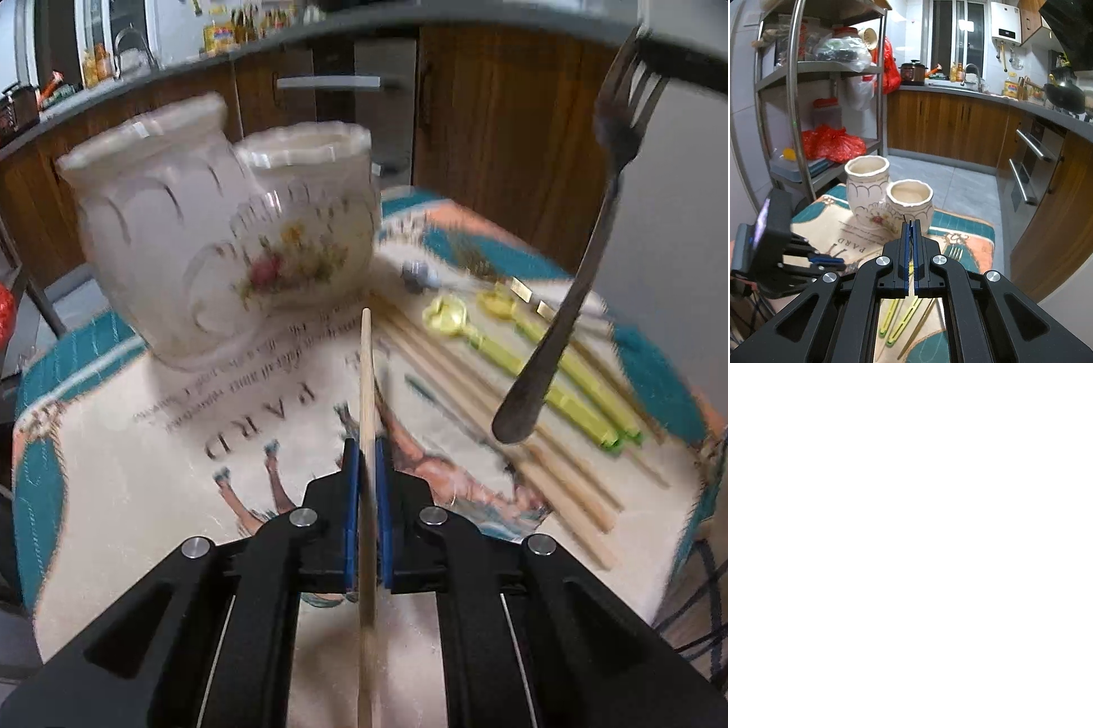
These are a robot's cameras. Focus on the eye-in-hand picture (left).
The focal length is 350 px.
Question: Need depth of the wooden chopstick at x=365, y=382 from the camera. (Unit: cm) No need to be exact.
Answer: about 15 cm

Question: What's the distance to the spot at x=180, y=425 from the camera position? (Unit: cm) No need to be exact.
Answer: about 16 cm

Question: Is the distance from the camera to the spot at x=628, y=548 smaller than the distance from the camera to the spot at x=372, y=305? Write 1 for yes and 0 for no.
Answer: 1

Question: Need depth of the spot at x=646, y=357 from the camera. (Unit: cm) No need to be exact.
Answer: about 18 cm

